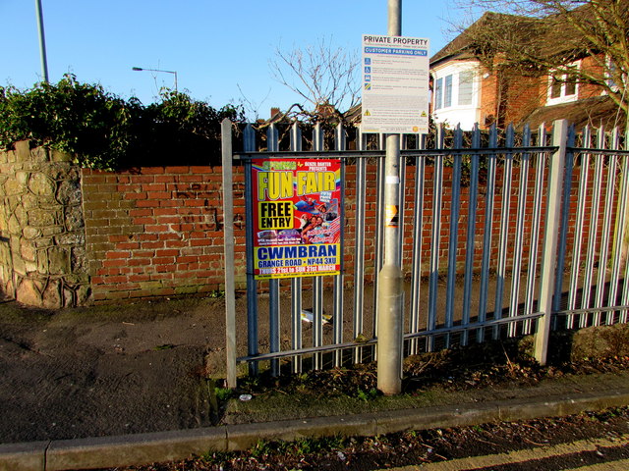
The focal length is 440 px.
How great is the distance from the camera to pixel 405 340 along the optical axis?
4.01 m

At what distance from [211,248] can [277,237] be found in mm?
2570

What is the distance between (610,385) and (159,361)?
388cm

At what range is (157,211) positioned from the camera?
5.44 metres

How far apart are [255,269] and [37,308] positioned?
364 centimetres

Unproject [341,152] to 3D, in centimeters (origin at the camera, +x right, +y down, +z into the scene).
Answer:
(20, -62, 332)

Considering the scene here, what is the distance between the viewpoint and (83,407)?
3.21 metres

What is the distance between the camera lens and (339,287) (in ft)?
11.7

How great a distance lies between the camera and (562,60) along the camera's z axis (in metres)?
8.91

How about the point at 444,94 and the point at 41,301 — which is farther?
the point at 444,94

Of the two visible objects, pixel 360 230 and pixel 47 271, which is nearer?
pixel 360 230

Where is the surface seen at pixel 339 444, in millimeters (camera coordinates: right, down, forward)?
(167, 1390, 2949)

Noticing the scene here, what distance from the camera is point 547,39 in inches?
339

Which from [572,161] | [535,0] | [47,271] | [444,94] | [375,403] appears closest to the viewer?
[375,403]

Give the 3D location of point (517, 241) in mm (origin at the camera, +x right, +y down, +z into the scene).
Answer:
(1790, 56, 3908)

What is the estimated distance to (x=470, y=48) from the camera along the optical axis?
419 inches

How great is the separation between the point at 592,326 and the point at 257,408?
3.30 m

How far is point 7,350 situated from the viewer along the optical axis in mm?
4250

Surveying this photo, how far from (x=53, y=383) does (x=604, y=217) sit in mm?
5126

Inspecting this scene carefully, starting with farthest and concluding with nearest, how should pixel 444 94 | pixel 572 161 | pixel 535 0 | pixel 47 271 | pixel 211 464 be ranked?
pixel 444 94, pixel 535 0, pixel 47 271, pixel 572 161, pixel 211 464

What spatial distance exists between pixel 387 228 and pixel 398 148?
577mm

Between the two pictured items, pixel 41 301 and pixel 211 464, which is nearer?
pixel 211 464

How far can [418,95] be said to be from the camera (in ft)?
10.4
